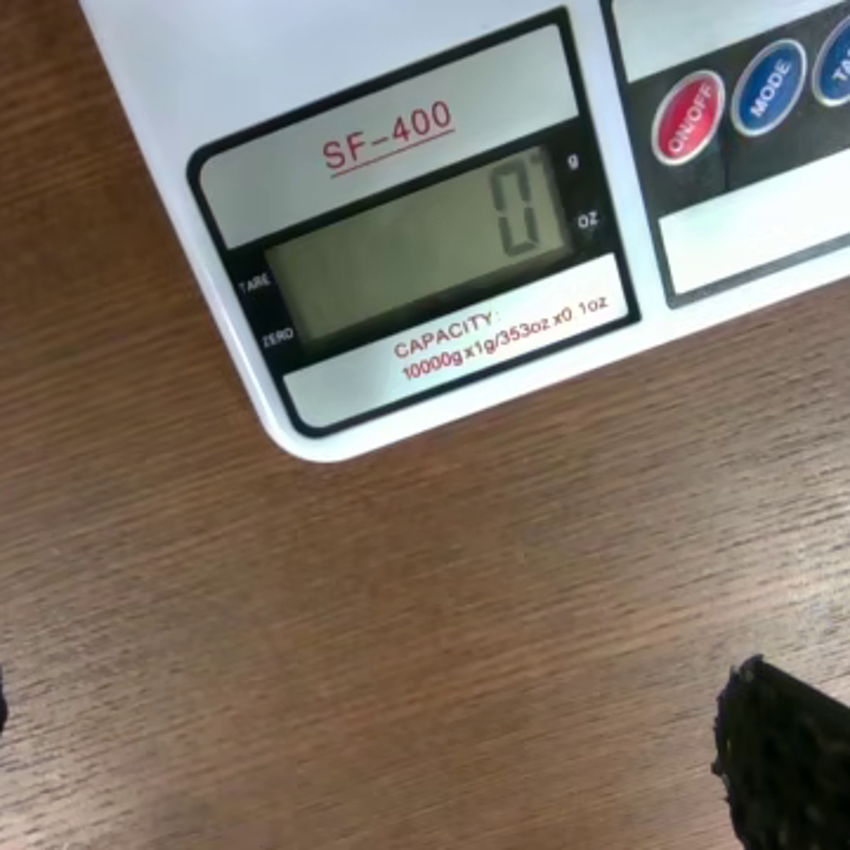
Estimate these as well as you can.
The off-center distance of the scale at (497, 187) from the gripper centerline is 2.2 cm to the right.
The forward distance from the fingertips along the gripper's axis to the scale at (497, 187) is 6.8 cm.
